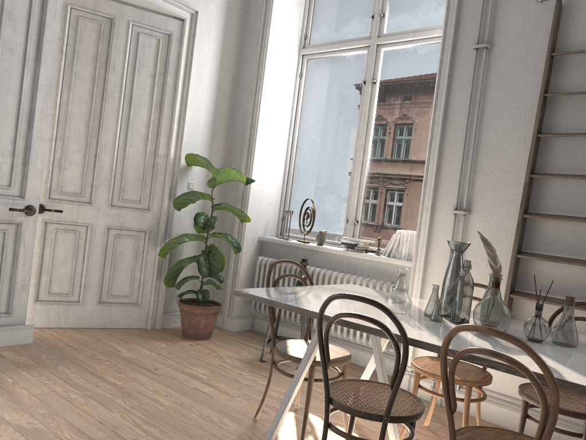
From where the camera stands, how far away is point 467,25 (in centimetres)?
363

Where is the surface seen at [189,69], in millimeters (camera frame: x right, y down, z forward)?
(-946, -1408, 4621)

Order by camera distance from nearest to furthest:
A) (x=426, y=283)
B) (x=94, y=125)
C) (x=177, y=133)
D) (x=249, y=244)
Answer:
(x=426, y=283), (x=94, y=125), (x=177, y=133), (x=249, y=244)

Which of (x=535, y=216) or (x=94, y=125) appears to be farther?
(x=94, y=125)

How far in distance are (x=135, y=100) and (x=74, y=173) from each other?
83 centimetres

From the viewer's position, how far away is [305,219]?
16.7 feet

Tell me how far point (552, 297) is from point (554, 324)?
17cm

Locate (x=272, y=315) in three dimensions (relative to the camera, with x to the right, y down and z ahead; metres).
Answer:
(-0.12, 0.52, 2.89)

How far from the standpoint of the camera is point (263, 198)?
16.6ft

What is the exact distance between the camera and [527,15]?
3374 millimetres

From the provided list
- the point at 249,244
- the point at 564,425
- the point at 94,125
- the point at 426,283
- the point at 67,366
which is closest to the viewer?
the point at 564,425

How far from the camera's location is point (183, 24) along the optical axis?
15.0 feet

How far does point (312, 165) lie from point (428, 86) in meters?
1.35

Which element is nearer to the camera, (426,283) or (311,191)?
(426,283)

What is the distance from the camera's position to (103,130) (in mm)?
4334

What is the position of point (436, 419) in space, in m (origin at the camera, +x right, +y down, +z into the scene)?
(0.93, 1.26, 3.27)

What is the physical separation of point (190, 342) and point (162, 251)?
32.2 inches

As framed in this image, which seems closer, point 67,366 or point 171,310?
point 67,366

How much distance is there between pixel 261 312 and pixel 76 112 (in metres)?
2.41

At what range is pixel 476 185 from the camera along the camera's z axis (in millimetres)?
3518

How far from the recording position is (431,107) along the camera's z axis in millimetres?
4321

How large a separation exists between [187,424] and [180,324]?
219 cm

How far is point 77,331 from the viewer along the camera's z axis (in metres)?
4.26
